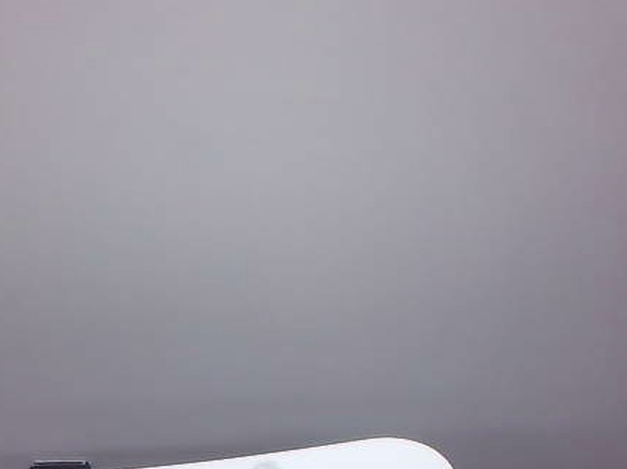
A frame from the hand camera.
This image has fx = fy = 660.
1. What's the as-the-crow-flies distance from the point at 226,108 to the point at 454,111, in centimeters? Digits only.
24.4
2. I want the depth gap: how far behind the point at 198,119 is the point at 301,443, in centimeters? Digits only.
15.3
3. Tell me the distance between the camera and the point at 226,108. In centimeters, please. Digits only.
71.7
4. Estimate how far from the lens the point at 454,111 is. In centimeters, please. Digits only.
70.5
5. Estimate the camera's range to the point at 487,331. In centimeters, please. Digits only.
79.5
